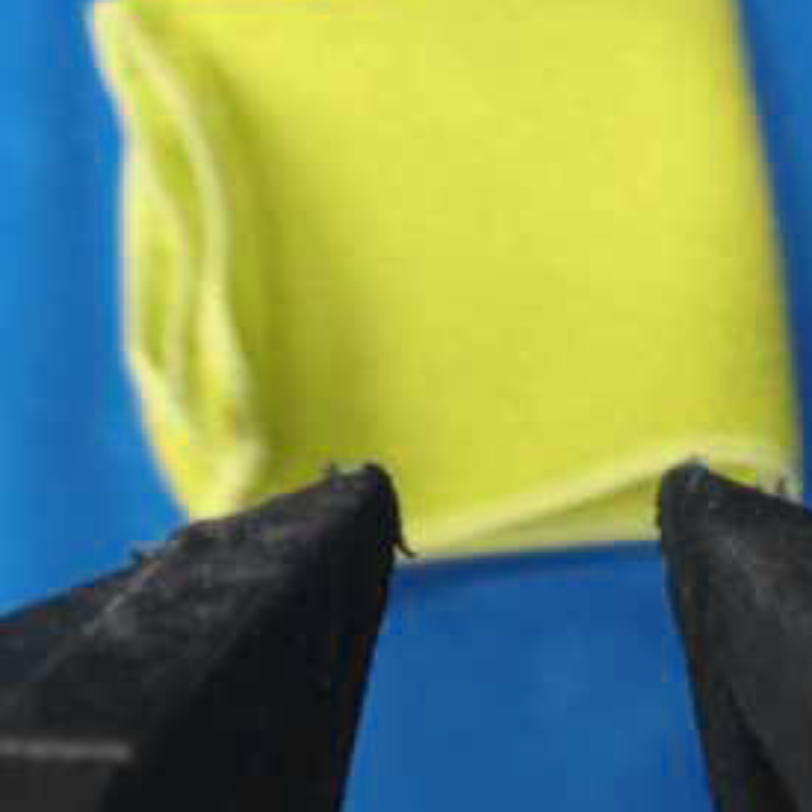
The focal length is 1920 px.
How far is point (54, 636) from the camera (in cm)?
10.2
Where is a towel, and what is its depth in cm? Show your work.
Location: (465, 240)
Edge pixels: (123, 286), (776, 230)
Size in pixels = sqrt((776 - 123)**2 + (286 - 230)**2) = 655 px
Physical size ~ 14.0 cm
Depth = focal length * physical size / size in pixels = 1920 * 14.0 / 655 = 41.0 cm
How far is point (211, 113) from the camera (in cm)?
41.8
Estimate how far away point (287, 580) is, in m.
0.115
